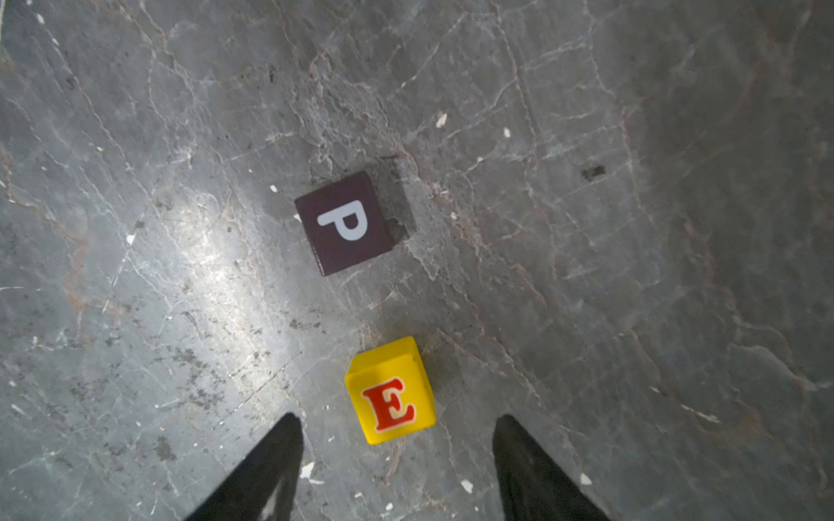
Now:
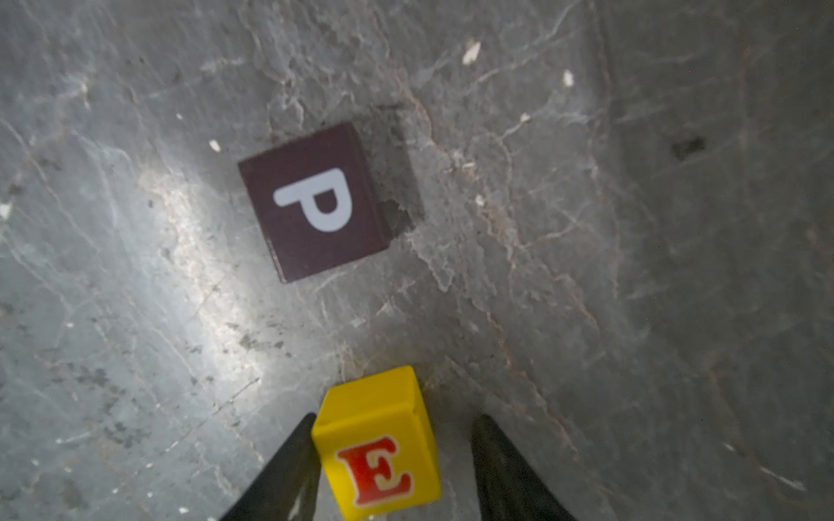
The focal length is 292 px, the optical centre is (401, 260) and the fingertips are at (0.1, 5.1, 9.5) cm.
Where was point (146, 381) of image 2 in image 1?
[222, 357]
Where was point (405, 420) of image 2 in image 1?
[408, 366]
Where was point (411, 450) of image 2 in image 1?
[413, 387]
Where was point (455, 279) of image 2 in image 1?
[440, 271]
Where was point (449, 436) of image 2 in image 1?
[444, 389]
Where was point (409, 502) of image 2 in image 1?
[414, 426]
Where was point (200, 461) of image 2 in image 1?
[259, 417]
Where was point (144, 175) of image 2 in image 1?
[226, 210]
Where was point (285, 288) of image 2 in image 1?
[321, 284]
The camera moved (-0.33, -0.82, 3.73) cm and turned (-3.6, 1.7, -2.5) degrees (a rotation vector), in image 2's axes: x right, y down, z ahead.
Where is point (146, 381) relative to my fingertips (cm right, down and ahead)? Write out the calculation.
Match in image 1: (222, 357)
Lens distortion: small
Without the rotation = (222, 357) rotated by (3.6, -1.7, 2.5) degrees = (210, 331)
Shift in x = 210 - 146 = 64 px
Pixels from centre = 210 - 401 = -191 px
Depth = (focal length · move right - pixels from centre · move ahead) / shift = (292 · (-0.33) - (-191) · 3.73) / 64 = (-96.36 - (-712.43)) / 64 = 616.07 / 64 = 9.6 cm
Right of the camera ≈ -8.4 cm
Down from the camera ≈ 3.7 cm
From the fingertips = (right, down, depth) - fingertips = (-8.4, 3.7, 9.6) - (0.1, 5.1, 9.5) = (-8.5, -1.4, 0.1) cm
Between the fingers? no
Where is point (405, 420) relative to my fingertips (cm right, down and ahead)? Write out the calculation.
Match in image 1: (408, 366)
Lens distortion: small
Without the rotation = (408, 366) rotated by (3.6, -1.7, 2.5) degrees = (395, 346)
Shift in y = 346 - 420 = -74 px
Pixels from centre = 346 - 260 = 86 px
Depth = (focal length · move down - pixels from centre · move ahead) / shift = (292 · (-0.82) - 86 · 3.73) / (-74) = (-239.44 - 320.78) / (-74) = -560.22 / (-74) = 7.6 cm
Right of the camera ≈ 0.1 cm
Down from the camera ≈ 3.9 cm
From the fingertips = (right, down, depth) - fingertips = (0.1, 3.9, 7.6) - (0.1, 5.1, 9.5) = (0.0, -1.2, -1.9) cm
Between the fingers? no
